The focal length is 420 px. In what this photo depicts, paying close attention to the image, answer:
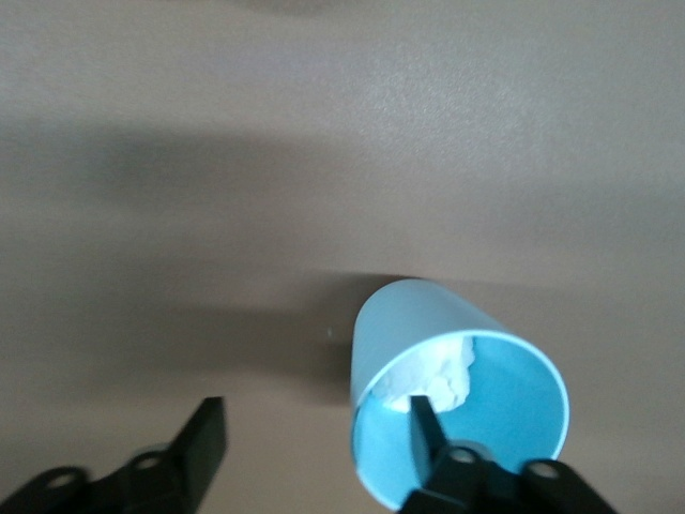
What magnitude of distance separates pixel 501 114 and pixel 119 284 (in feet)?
0.638

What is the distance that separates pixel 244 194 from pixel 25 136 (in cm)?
9.4

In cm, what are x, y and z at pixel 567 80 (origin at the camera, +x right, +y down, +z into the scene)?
(10.0, -8.0, 18.4)

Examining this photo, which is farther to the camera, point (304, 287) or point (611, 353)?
point (611, 353)

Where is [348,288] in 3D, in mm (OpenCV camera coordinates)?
(2, 15, 204)

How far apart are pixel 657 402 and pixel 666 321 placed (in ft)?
0.169

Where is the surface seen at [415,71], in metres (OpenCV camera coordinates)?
(0.031, -0.081, 0.179)

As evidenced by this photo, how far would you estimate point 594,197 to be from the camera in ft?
0.658

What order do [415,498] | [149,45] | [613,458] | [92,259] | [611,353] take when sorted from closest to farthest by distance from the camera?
1. [415,498]
2. [149,45]
3. [92,259]
4. [611,353]
5. [613,458]

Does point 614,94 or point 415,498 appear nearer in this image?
point 415,498

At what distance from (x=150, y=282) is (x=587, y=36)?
0.745ft

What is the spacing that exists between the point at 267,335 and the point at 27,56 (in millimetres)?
156

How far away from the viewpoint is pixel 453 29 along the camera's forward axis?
0.175 meters

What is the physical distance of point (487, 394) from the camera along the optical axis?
0.181m

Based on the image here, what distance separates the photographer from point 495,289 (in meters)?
0.210

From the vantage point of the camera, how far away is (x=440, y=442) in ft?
0.392

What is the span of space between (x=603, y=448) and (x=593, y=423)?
0.020m

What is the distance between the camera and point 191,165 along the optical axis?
0.183 m

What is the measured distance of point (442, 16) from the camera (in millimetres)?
173

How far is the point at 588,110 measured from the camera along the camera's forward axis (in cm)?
18.9

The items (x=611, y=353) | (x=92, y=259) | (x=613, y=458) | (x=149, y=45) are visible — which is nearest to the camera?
(x=149, y=45)

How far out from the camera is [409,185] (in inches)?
7.58
